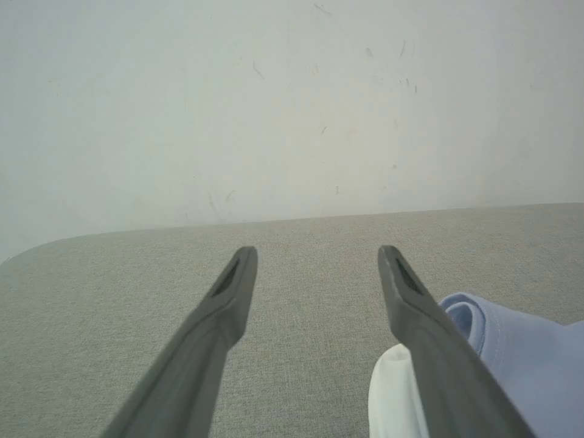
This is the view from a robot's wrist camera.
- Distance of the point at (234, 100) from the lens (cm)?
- 57 centimeters
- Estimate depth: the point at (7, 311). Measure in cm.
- 34 centimeters
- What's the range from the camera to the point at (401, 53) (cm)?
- 54 centimeters
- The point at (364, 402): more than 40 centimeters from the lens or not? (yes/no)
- no
